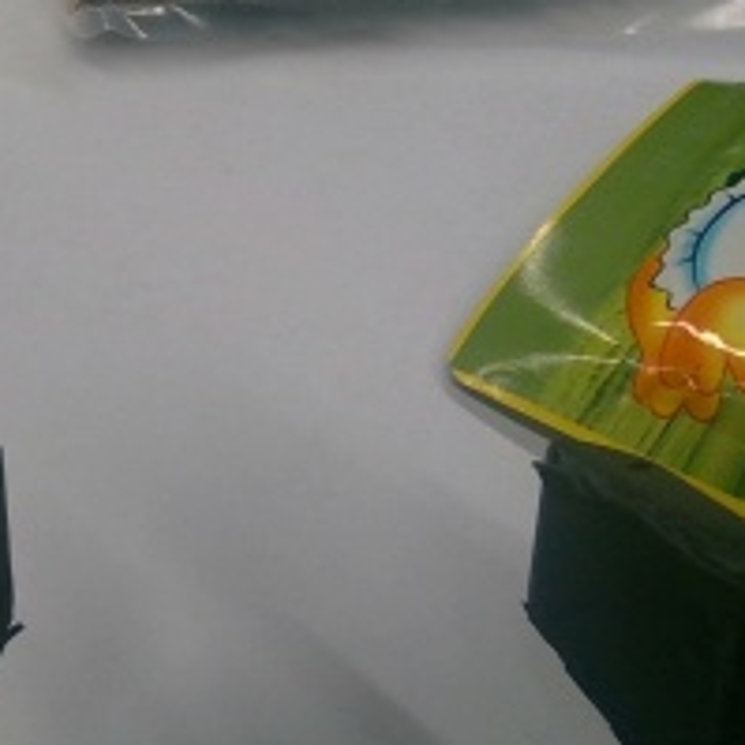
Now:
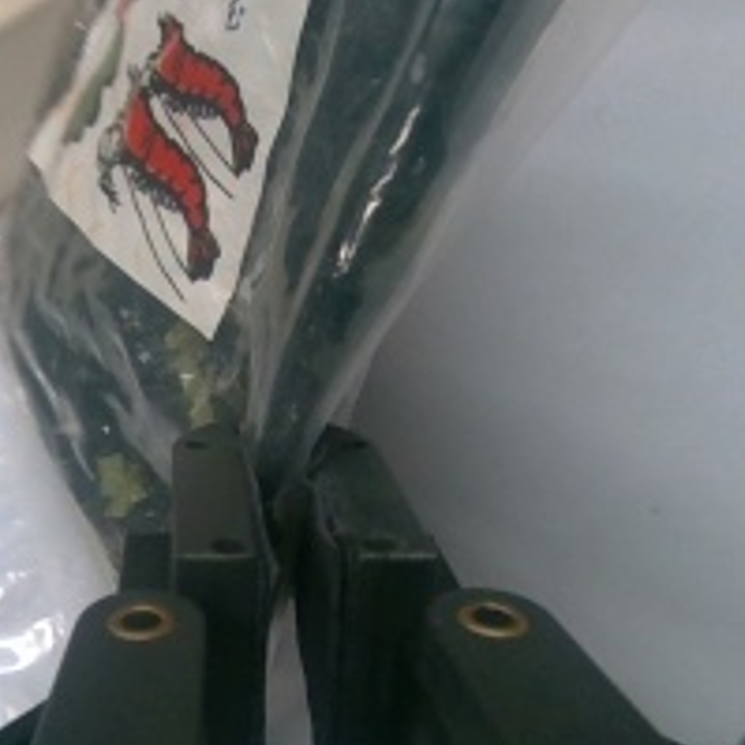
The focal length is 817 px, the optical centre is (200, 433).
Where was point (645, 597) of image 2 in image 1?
[479, 27]
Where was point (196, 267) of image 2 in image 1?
out of view
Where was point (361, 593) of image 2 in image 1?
on the gripper
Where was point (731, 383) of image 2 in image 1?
out of view
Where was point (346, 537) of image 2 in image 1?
on the gripper
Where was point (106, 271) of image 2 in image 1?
out of view
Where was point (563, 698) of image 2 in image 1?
on the gripper
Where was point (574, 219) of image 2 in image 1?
out of view
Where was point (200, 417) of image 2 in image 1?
out of view
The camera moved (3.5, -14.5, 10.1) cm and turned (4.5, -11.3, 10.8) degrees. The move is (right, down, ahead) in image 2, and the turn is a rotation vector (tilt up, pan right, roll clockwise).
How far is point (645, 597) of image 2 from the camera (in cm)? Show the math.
Match in image 1: (479, 27)
Lens distortion: small
Corrected for the turn = (479, 27) rotated by (-4.5, 11.3, -10.8) degrees = (576, 13)
Disparity in y = 13 - 597 = -584 px
Pixels from centre = 13 - 433 = -420 px
Depth = (focal length × move down - pixels from centre × move ahead) / disparity = (817 × (-14.5) - (-420) × 10.1) / (-584) = (-11846.5 - (-4242)) / (-584) = -7604.5 / (-584) = 13.0 cm
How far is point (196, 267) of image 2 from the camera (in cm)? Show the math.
Match in image 1: out of view, so can't triangulate
Estimated depth ≈ 13.4 cm
